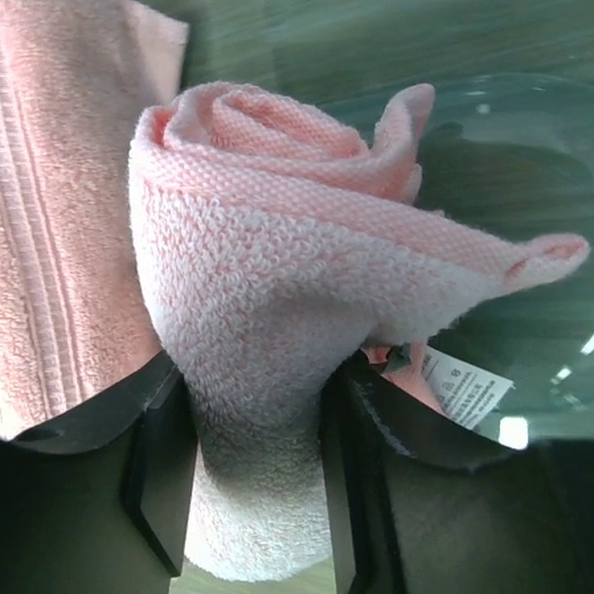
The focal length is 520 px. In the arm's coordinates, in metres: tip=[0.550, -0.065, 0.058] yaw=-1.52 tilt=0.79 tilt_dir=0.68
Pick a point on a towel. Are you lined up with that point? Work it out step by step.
Towel: pixel (286, 250)
Spot straight below the gripper: (321, 301)
Error right in the picture ≈ 0.035 m (measured in the arm's xy plane; from this camera angle, the point appears left of the landing spot)
Error up in the picture ≈ 0.038 m
Picture right, in the arm's axes = (cos(yaw), sin(yaw)) = (cos(-1.52), sin(-1.52)) = (0.051, -0.999)
Picture up, in the arm's axes = (-sin(yaw), cos(yaw)) = (0.999, 0.051)
Move = error right · picture right + error up · picture up = 0.035 · (0.051, -0.999) + 0.038 · (0.999, 0.051) = (0.040, -0.033) m
Goal = tip + move = (0.550, -0.065) + (0.040, -0.033) = (0.590, -0.098) m
Distance to move = √(0.040² + (-0.033)²) = 0.052 m
Lined up (within 0.02 m)? 0.052 ≥ 0.02, so no
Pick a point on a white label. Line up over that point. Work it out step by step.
White label: pixel (468, 392)
Spot straight below the gripper: (321, 301)
Error right in the picture ≈ 0.053 m
Error up in the picture ≈ -0.020 m
Picture right, in the arm's axes = (cos(yaw), sin(yaw)) = (cos(-1.52), sin(-1.52)) = (0.051, -0.999)
Picture up, in the arm's axes = (-sin(yaw), cos(yaw)) = (0.999, 0.051)
Move = error right · picture right + error up · picture up = 0.053 · (0.051, -0.999) + (-0.020) · (0.999, 0.051) = (-0.017, -0.054) m
Goal = tip + move = (0.550, -0.065) + (-0.017, -0.054) = (0.533, -0.119) m
Distance to move = √((-0.017)² + (-0.054)²) = 0.057 m
Lined up already (within 0.02 m)? 0.057 ≥ 0.02, so no
